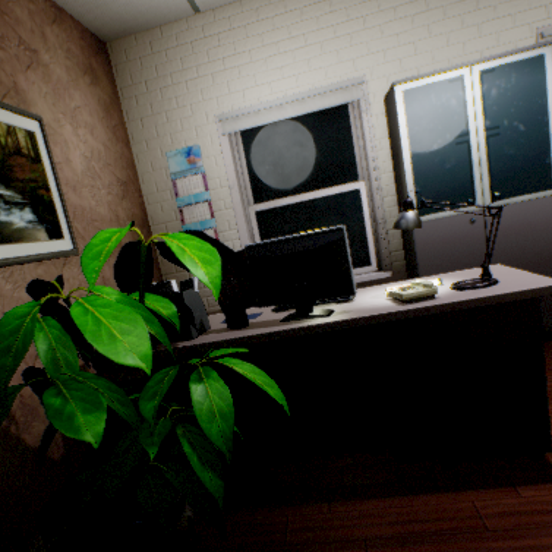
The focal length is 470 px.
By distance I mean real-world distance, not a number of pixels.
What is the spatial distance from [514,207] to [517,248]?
32cm

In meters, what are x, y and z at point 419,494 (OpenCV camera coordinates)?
(0.67, 1.05, 2.18)

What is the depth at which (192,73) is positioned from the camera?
4.49m

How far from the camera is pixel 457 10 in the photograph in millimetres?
4280

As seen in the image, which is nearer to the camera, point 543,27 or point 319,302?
point 319,302

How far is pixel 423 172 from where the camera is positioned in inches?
154

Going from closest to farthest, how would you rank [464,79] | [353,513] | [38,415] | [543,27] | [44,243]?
[353,513] → [38,415] → [44,243] → [464,79] → [543,27]

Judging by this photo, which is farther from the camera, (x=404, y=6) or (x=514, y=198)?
(x=404, y=6)

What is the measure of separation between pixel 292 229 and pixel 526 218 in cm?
195

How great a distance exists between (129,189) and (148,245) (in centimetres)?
271

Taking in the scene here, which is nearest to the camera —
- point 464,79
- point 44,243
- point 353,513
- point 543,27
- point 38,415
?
point 353,513

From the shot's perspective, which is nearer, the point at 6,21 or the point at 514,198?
the point at 6,21

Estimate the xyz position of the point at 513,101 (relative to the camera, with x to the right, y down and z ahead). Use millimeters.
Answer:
(1714, -1239, 3807)

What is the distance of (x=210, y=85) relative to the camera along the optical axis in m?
4.49

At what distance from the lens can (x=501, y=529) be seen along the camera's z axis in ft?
6.12

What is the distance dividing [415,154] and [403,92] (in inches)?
18.0

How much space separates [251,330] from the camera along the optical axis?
2.38m

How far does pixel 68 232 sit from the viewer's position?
3068mm

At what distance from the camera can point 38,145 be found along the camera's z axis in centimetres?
295

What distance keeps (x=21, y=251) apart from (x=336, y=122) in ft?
10.2

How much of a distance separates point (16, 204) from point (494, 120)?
339 cm

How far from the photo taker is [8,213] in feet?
8.16

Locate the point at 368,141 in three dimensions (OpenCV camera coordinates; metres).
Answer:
(0.79, -1.15, 4.42)
